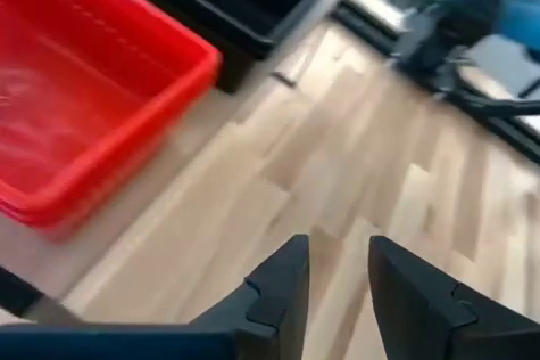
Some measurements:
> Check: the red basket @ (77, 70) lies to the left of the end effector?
yes
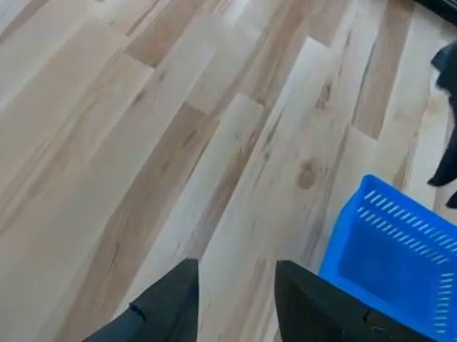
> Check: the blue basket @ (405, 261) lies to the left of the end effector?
no
